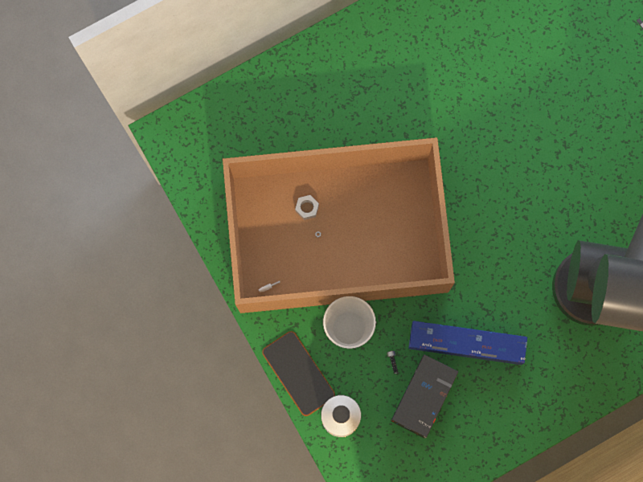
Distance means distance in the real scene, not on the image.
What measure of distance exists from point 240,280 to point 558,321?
0.58 metres

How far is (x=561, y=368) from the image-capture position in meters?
2.26

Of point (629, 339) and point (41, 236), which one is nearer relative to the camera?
point (629, 339)

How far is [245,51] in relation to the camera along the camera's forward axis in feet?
7.93

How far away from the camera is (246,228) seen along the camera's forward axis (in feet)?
7.56

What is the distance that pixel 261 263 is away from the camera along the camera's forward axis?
2294 mm

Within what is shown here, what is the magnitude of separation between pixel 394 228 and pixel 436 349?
240 mm

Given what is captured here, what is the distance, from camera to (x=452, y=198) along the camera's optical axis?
2.31m

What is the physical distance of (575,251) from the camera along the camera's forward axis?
215.8 centimetres

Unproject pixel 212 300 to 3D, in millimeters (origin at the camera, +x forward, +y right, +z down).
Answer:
(2898, -252, 138)

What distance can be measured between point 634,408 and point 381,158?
0.98 metres

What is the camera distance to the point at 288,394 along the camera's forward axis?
2.25 metres

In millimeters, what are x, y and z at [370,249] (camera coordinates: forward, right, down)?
(2296, 89, 15)

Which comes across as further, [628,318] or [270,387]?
[270,387]

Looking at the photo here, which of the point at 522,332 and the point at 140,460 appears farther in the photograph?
the point at 140,460

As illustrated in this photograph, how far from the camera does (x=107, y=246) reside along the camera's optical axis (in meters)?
2.92

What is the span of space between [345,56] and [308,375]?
0.60m
